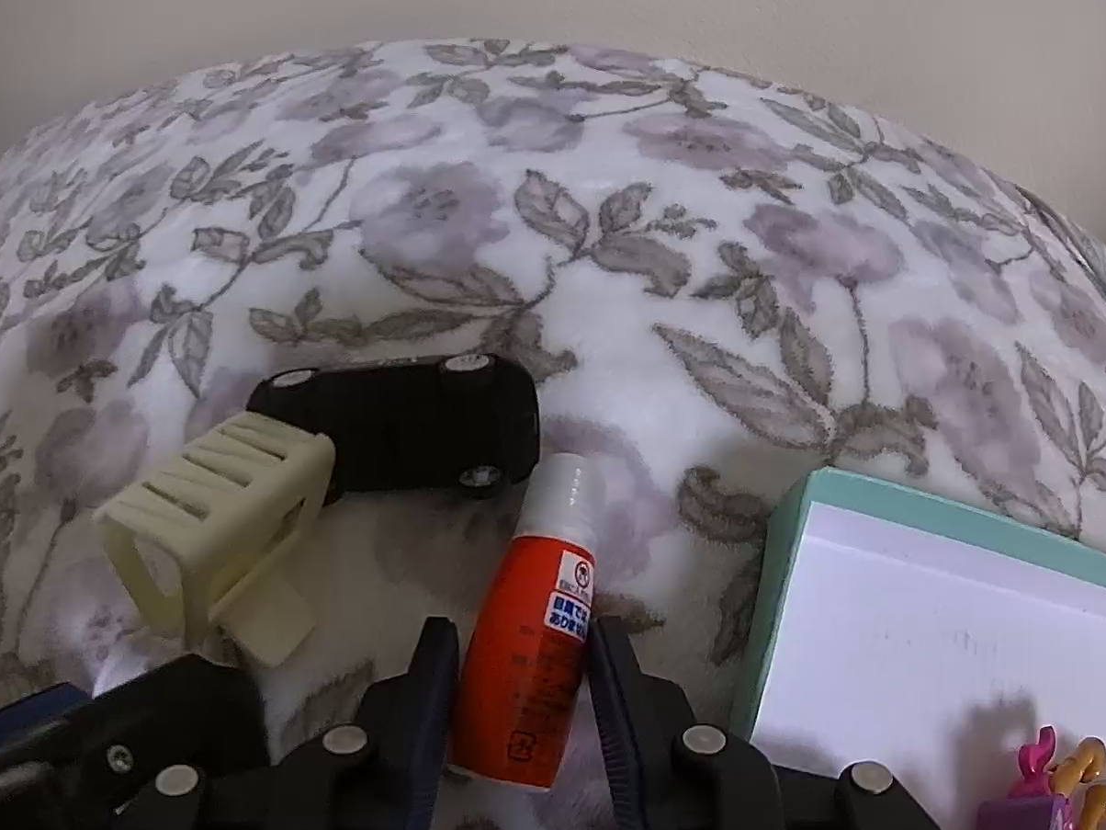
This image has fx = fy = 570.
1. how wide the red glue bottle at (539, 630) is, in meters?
0.02
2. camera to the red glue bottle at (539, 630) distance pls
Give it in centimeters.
11
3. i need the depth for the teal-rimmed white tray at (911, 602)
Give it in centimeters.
12
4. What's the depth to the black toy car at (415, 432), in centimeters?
13
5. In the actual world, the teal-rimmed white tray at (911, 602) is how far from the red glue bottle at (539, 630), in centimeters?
10
